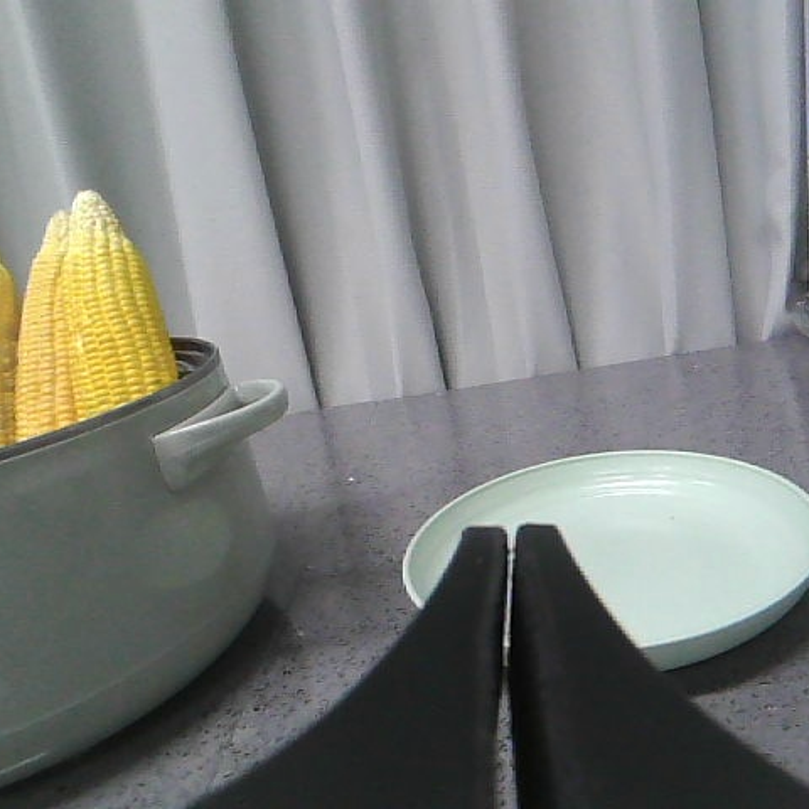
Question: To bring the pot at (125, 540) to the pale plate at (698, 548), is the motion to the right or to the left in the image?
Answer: right

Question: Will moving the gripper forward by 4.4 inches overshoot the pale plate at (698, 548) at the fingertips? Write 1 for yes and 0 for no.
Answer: 0

